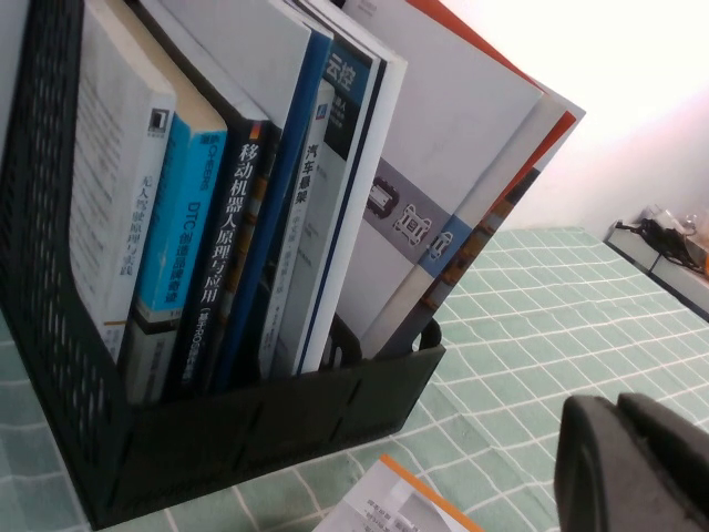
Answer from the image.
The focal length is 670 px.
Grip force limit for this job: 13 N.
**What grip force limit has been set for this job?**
13 N

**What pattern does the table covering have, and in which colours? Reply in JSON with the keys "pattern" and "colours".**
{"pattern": "checked grid", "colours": ["pale green", "white"]}

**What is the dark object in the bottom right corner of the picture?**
It is part of the gripper.

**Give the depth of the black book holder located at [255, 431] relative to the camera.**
16.7 inches.

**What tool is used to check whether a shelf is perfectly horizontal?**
A spirit level

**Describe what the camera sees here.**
A black holder full of upright books, several with Chinese titles on their spines, stands on a surface with a pale green and white checked covering. A white printed item with an orange edge lies in front of it, and a dark gripper shows at the lower right. Some dark cable-like items sit on a box in the background near a white wall.

